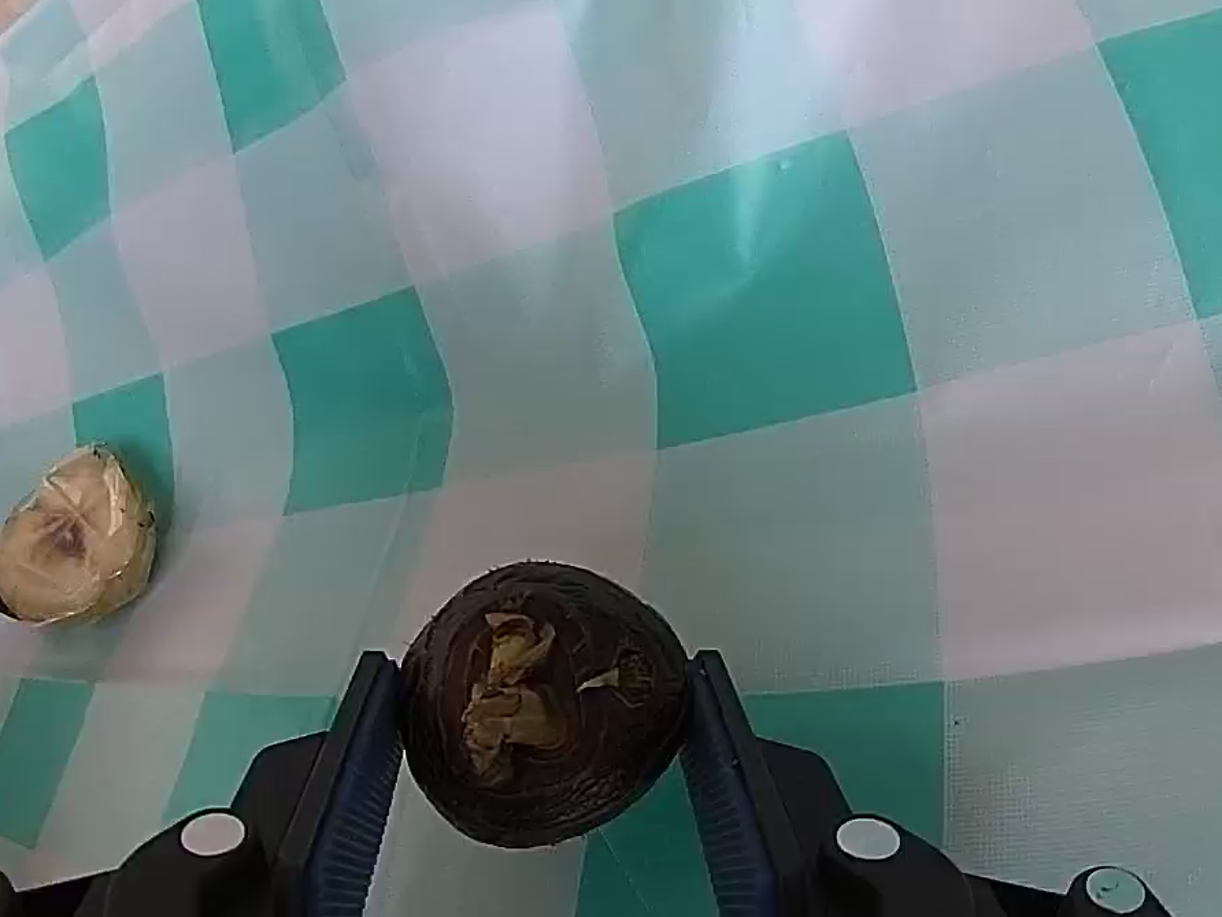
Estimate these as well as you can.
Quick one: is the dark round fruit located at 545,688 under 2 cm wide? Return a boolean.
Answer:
False
